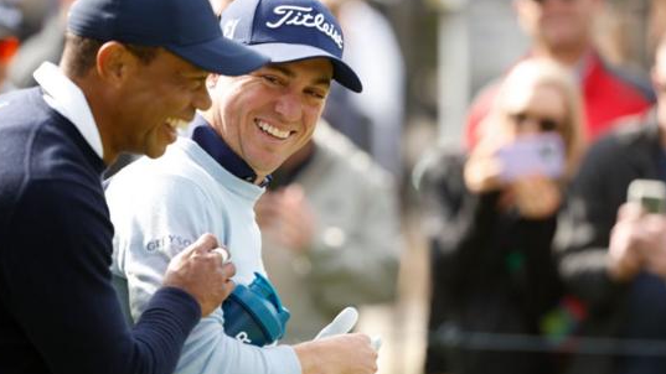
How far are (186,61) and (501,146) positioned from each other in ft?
22.2

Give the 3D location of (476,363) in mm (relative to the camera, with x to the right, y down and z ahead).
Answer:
(596, 732, 13893)

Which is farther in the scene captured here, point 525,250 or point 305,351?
point 525,250

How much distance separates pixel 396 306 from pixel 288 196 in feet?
12.3

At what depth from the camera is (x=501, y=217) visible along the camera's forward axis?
544 inches

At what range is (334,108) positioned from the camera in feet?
51.6

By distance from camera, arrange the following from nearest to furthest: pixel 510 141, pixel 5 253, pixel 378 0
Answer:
pixel 5 253 → pixel 510 141 → pixel 378 0

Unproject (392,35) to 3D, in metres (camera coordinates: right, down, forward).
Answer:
(0.39, -1.00, 22.13)

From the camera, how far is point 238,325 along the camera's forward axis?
7.44 metres

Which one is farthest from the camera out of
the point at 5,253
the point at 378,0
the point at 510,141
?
the point at 378,0

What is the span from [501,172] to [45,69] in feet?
21.8

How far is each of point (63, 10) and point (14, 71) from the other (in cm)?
41

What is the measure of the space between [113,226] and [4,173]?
1.70 ft

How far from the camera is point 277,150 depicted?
26.0 feet

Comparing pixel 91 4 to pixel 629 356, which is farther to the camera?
pixel 629 356

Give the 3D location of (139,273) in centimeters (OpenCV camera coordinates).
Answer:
(-41, 18, 717)

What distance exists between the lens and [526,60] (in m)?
15.4

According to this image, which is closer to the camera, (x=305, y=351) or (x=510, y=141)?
(x=305, y=351)

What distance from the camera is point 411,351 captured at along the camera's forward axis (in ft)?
48.4

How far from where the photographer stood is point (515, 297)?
13942 mm

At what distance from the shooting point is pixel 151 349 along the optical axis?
6739 mm

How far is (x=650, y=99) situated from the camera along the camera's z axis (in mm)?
15339

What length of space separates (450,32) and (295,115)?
15.7m
